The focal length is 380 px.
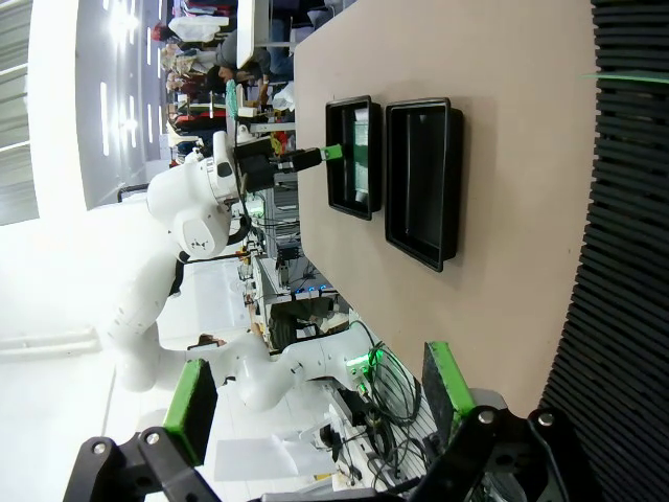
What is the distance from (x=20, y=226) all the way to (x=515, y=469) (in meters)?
4.794

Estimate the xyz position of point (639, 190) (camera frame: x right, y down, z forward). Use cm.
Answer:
(19.3, -4.4, 18.4)

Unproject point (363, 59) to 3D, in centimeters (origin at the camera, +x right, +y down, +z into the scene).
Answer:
(4.4, -33.1, 56.3)

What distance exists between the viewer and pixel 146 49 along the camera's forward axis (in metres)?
5.897

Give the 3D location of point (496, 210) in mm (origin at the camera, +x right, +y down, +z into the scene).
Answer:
(158, -49, 351)

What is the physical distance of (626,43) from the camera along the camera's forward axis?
6.26 inches

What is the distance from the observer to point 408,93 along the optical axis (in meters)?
0.461

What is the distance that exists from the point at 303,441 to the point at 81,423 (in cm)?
303.2

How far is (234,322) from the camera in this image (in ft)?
9.255

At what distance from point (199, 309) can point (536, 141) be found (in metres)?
2.785

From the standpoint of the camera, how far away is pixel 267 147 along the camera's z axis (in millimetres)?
616

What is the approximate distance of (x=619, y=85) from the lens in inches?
6.95

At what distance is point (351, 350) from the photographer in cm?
104.8

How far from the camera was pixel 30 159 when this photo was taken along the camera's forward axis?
3.065 meters

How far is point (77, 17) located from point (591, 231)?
476.5 cm

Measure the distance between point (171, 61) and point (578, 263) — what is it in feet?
18.902

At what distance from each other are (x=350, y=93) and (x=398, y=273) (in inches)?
13.05

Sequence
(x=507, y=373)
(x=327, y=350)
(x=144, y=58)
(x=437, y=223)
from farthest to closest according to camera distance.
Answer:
(x=144, y=58), (x=327, y=350), (x=437, y=223), (x=507, y=373)

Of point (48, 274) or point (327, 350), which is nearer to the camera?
point (327, 350)

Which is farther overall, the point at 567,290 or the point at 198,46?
the point at 198,46

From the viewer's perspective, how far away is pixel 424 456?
2.668 ft

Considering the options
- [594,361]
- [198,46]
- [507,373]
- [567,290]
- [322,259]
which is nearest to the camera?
[594,361]
